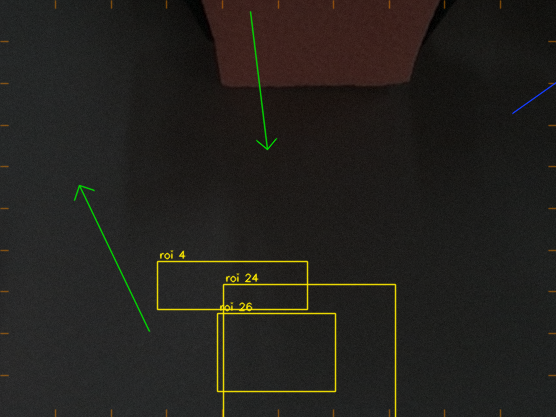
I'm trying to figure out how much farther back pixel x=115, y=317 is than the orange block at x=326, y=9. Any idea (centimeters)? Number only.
2.5
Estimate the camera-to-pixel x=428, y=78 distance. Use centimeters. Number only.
15.9
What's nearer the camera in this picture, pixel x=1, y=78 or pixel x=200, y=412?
pixel x=200, y=412
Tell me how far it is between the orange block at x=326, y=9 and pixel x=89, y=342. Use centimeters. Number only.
10.6
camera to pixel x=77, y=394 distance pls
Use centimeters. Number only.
13.5
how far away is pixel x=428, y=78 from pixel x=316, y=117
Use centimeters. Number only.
3.9
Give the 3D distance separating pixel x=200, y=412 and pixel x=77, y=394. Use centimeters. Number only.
3.3
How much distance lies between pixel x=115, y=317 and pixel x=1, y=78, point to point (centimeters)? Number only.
8.3
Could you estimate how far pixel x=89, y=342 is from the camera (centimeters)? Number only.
13.8
